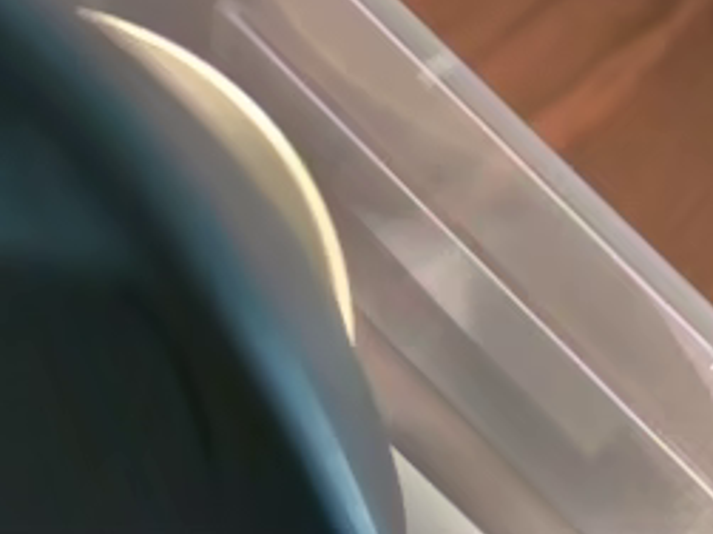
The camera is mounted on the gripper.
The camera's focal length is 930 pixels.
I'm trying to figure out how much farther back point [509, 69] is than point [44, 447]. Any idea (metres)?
0.208
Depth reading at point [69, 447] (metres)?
0.128
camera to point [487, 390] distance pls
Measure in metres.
0.302
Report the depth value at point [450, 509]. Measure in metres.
0.289
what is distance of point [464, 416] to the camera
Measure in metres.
0.299
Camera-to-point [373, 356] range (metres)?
0.301
